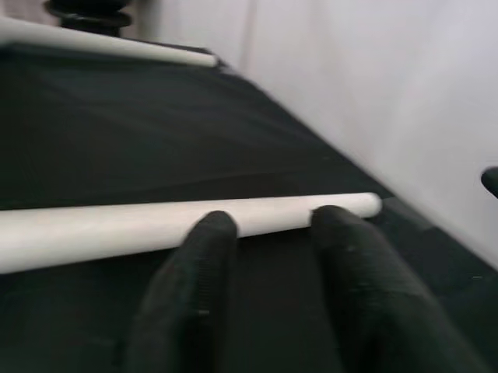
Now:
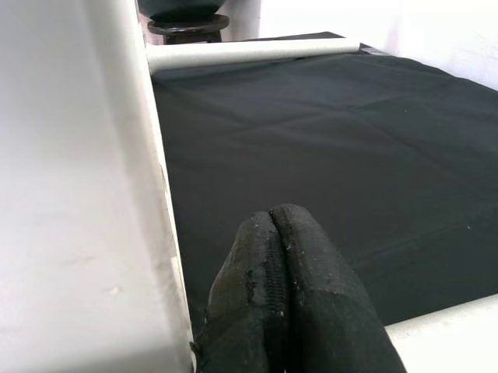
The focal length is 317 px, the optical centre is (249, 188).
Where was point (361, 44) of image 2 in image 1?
[220, 63]
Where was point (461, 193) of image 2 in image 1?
[198, 167]
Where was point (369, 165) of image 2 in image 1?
[144, 143]
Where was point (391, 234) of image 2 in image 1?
[121, 184]
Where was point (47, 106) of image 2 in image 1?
out of view
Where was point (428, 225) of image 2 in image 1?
[154, 182]
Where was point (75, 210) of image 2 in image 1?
out of view
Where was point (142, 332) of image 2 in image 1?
out of view
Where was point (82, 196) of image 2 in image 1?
out of view
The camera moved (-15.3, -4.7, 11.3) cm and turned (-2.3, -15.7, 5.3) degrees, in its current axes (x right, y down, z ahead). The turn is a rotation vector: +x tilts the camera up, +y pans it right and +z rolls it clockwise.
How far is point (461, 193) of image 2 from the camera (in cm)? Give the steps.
Match in image 1: (198, 167)
Lens distortion: small
With the camera's turn undone = (198, 167) rotated by (2.3, 15.7, -5.3) degrees = (283, 155)
Disparity in x = 283 - 461 = -178 px
Pixels from centre = 283 - 249 = 34 px
Depth = (focal length * move right - pixels from centre * move ahead) / disparity = (317 * (-15.3) - 34 * 11.3) / (-178) = (-4850.1 - 384.2) / (-178) = -5234.3 / (-178) = 29.4 cm
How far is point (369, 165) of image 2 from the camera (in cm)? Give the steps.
Match in image 1: (144, 143)
Lens distortion: small
With the camera's turn undone = (144, 143) rotated by (2.3, 15.7, -5.3) degrees = (230, 138)
Disparity in x = 230 - 369 = -139 px
Pixels from centre = 230 - 249 = -19 px
Depth = (focal length * move right - pixels from centre * move ahead) / disparity = (317 * (-15.3) - (-19) * 11.3) / (-139) = (-4850.1 - (-214.7)) / (-139) = -4635.4 / (-139) = 33.3 cm
